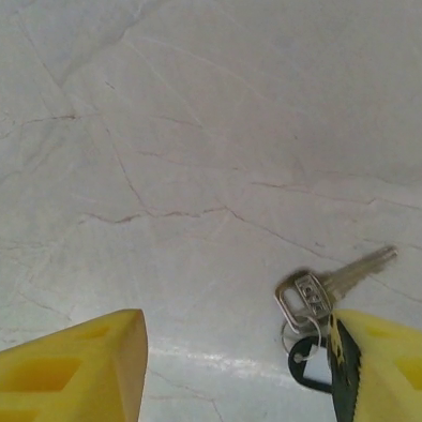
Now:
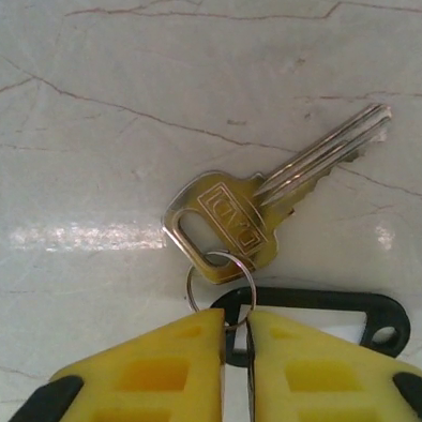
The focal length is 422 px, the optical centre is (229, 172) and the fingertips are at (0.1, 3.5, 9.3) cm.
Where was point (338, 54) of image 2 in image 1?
[373, 220]
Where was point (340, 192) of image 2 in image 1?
[369, 289]
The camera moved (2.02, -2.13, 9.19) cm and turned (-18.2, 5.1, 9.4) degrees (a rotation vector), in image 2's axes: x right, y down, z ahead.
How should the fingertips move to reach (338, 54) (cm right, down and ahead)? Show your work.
In image 1: (373, 220)
Lens distortion: small, but the parallax is too slight for a reliable depth
Depth: about 8.0 cm
Right of the camera = (x - centre x) * depth / focal length = (338 - 229) * 8.0 / 422 = 2.1 cm
Down from the camera = (y - centre y) * depth / focal length = (54 - 172) * 8.0 / 422 = -2.2 cm
From the fingertips = (right, down, depth) - fingertips = (2.1, -2.2, 8.0) - (0.1, 3.5, 9.3) = (2.0, -5.7, -1.3) cm
Would the fingertips close on that exact spot? no
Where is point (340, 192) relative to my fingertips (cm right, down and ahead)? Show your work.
In image 1: (369, 289)
Lens distortion: small
Corrected for the turn = (369, 289) rotated by (18.2, -5.1, -9.4) degrees = (331, 131)
Disparity in y = 131 - 192 = -61 px
Pixels from centre = 131 - 172 = -41 px
Depth = (focal length * move down - pixels from centre * move ahead) / disparity = (422 * (-2.13) - (-41) * 9.19) / (-61) = (-898.86 - (-376.79)) / (-61) = -522.07 / (-61) = 8.6 cm
Right of the camera = (x - centre x) * depth / focal length = (340 - 229) * 8.6 / 422 = 2.3 cm
Down from the camera = (y - centre y) * depth / focal length = (192 - 172) * 8.6 / 422 = 0.4 cm
From the fingertips = (right, down, depth) - fingertips = (2.3, 0.4, 8.6) - (0.1, 3.5, 9.3) = (2.2, -3.1, -0.7) cm
Would the fingertips close on that exact spot? no
